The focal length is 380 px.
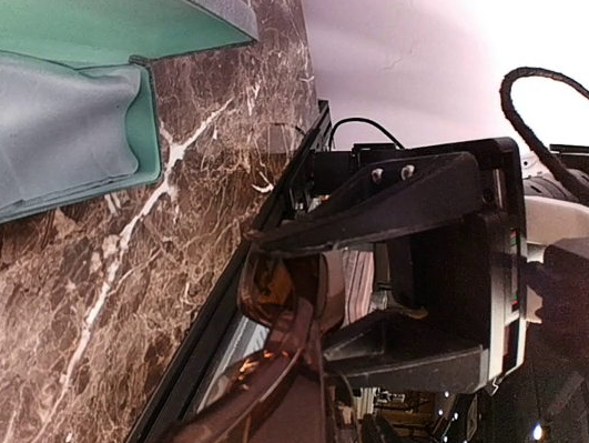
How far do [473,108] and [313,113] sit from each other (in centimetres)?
30.6

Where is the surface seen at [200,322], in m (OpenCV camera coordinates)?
(-0.071, 0.076, 0.274)

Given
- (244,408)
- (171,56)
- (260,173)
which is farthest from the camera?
(260,173)

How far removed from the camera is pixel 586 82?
20.67 inches

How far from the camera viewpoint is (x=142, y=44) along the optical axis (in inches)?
6.37

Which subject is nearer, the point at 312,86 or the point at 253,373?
the point at 253,373

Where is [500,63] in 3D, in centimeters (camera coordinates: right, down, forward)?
(36.6, -27.7, 56.7)

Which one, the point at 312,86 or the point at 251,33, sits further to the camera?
the point at 312,86

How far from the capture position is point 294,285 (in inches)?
4.90

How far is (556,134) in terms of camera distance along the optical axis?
1.997 feet

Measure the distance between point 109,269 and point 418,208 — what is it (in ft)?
0.508

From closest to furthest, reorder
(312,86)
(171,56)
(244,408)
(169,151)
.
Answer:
(244,408), (171,56), (169,151), (312,86)

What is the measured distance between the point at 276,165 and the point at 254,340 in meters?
0.192

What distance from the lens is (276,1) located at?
0.423 metres

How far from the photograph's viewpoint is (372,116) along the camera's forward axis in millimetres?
688

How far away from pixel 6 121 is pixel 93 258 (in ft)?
0.273

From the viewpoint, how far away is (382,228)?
12.2cm

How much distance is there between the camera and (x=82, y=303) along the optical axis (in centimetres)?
16.4

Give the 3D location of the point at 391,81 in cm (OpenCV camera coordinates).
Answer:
(17.5, -25.0, 64.0)

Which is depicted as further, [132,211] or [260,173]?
[260,173]

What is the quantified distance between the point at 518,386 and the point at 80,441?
528.1 centimetres

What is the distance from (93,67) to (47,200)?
0.066m

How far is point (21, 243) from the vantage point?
5.13 inches
